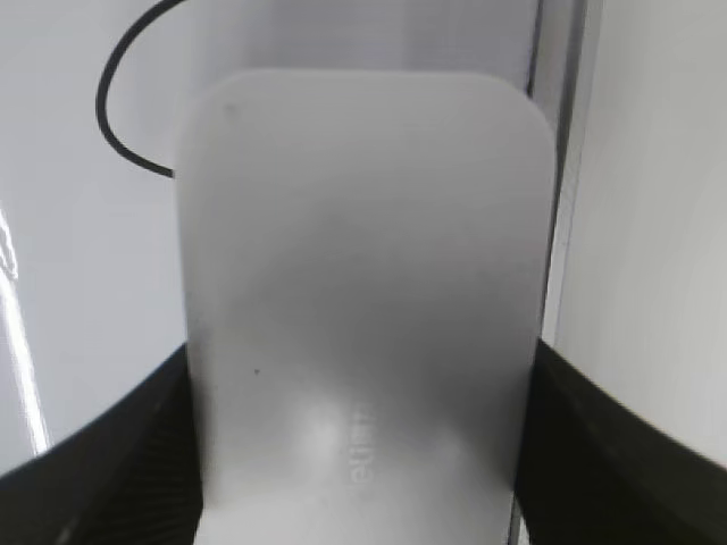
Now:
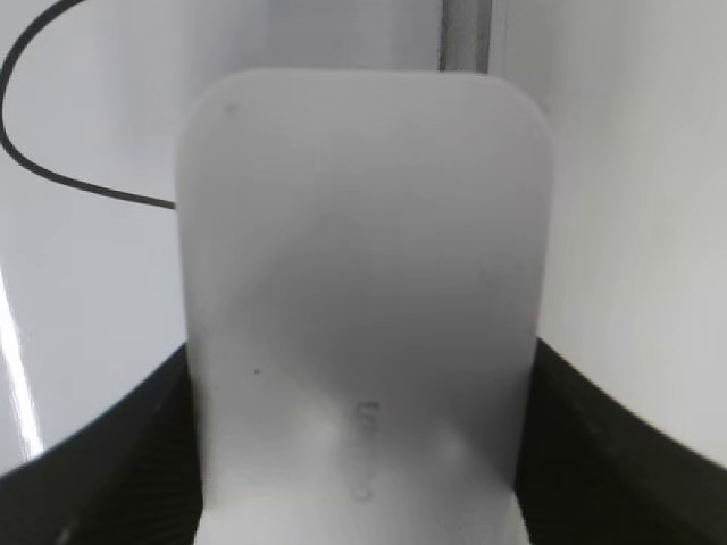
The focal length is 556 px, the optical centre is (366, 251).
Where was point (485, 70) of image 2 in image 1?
[576, 73]
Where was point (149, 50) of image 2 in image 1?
[254, 44]
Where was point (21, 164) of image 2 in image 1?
[120, 151]
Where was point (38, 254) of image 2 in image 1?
[129, 241]
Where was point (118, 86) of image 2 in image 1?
[221, 79]
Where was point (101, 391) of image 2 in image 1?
hidden
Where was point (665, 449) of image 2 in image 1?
on the gripper
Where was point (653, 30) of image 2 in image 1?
out of view
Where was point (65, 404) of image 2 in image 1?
hidden
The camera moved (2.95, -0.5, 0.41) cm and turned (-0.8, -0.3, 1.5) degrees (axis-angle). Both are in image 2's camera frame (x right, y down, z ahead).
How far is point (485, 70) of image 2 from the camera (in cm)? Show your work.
Match in image 1: (576, 73)
Lens distortion: small
Corrected for the turn = (576, 73) rotated by (0.8, 0.3, -1.5) degrees = (575, 59)
Parallax in x = 575 - 485 = 90 px
Pixels from centre = 575 - 366 = 209 px
Depth = (focal length × move right - pixels from centre × move ahead) / parallax = (556 × 2.95 - 209 × 0.41) / 90 = (1640.2 - 85.69) / 90 = 1554.51 / 90 = 17.3 cm
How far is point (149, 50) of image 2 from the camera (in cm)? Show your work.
Match in image 1: (254, 44)
Lens distortion: small
Corrected for the turn = (254, 44) rotated by (0.8, 0.3, -1.5) degrees = (251, 38)
Parallax in x = 251 - 149 = 102 px
Pixels from centre = 251 - 366 = -115 px
Depth = (focal length × move right - pixels from centre × move ahead) / parallax = (556 × 2.95 - (-115) × 0.41) / 102 = (1640.2 - (-47.15)) / 102 = 1687.35 / 102 = 16.5 cm
